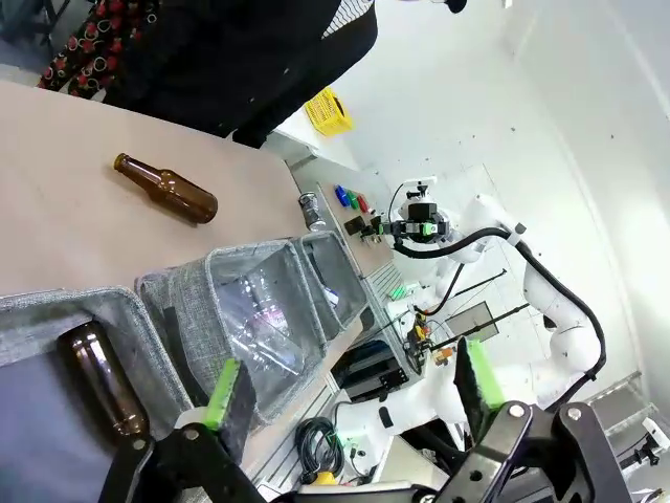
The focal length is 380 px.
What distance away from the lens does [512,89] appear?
3.03 meters

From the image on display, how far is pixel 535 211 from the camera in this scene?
3110mm

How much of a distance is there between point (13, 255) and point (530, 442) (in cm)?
43.9

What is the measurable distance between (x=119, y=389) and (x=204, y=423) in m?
0.28

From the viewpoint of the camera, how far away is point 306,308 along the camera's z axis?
68.1cm

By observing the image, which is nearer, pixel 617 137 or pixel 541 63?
pixel 617 137

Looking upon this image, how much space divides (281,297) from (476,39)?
3320 mm

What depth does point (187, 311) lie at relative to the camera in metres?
0.41

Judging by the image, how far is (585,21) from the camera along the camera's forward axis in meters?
1.61

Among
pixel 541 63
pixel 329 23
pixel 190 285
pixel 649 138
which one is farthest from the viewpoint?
pixel 541 63

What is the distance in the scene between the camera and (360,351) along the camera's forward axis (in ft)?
7.12

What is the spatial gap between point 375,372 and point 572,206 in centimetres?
239.9

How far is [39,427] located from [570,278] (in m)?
3.75

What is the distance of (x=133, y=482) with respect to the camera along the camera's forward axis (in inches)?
2.92

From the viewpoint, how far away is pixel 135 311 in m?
0.35

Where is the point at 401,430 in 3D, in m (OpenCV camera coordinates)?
(0.174, 0.454, 0.921)

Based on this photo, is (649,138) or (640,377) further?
(640,377)

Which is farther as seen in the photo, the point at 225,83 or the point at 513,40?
the point at 513,40

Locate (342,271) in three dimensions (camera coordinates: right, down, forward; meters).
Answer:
(0.021, 0.039, 1.038)

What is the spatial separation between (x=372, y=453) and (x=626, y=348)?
3.48 metres

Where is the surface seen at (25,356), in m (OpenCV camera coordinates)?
(-0.287, 0.092, 0.259)

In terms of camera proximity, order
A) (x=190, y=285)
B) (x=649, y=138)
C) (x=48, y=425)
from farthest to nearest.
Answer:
1. (x=649, y=138)
2. (x=190, y=285)
3. (x=48, y=425)

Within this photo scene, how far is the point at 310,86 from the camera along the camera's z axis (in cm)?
92.5
